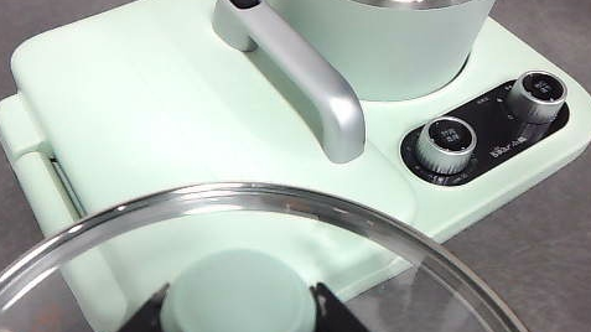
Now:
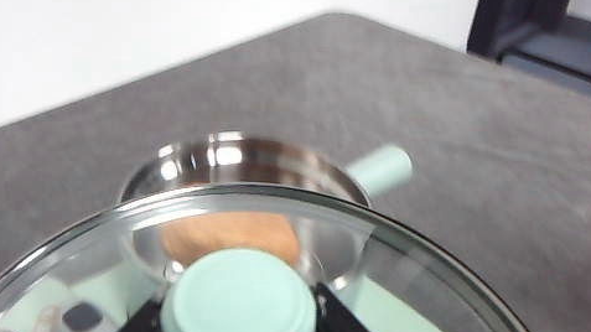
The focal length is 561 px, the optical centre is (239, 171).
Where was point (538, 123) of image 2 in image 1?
out of view
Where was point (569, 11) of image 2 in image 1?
out of view
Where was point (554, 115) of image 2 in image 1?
out of view
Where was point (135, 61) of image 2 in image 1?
out of view
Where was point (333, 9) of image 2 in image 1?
out of view
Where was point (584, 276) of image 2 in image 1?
out of view
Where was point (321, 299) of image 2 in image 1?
on the gripper
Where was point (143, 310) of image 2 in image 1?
on the gripper
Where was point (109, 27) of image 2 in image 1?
out of view
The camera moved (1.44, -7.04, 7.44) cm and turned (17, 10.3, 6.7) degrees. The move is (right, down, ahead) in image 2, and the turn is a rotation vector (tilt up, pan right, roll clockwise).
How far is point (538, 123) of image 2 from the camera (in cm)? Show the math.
Match in image 1: out of view, so can't triangulate
Depth by eye ≈ 72.7 cm
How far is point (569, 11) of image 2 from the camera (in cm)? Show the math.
Match in image 1: out of view, so can't triangulate
Depth by eye ≈ 301.7 cm
